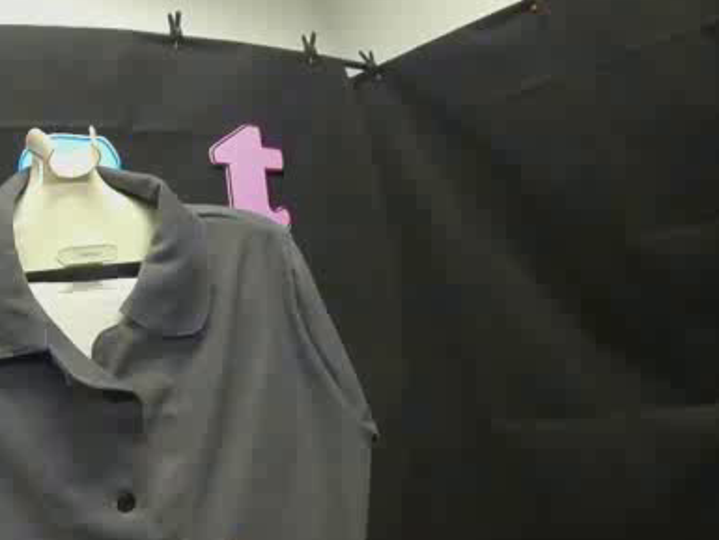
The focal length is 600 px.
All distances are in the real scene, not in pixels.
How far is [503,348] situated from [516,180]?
0.41 meters

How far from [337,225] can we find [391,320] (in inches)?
11.06

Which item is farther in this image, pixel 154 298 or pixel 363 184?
pixel 363 184

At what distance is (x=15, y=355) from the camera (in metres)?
0.38

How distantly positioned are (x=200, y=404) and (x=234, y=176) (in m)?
0.84

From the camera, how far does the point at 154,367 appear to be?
446mm

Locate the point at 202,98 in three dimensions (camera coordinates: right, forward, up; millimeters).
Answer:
(-312, 1231, 427)

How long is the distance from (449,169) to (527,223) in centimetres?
25.1

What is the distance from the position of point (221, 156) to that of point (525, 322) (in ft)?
2.51

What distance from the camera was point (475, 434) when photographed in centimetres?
132.9

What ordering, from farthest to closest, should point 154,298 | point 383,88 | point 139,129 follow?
point 383,88
point 139,129
point 154,298

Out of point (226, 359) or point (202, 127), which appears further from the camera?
point (202, 127)

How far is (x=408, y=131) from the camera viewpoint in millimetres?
1488

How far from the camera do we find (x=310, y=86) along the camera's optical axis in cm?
142.8

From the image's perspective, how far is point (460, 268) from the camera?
4.563 feet

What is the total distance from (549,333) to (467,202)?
38.1cm

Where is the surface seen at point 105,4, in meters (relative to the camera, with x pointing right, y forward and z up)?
(-0.575, 1.338, 0.812)

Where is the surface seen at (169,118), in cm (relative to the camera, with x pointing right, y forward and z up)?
(-37.1, 116.8, 36.2)

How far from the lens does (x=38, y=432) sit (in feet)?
1.22

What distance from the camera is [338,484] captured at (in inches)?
19.92

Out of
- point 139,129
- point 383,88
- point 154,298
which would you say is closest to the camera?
point 154,298

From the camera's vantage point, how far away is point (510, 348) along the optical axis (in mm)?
1310

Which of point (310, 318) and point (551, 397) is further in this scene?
point (551, 397)
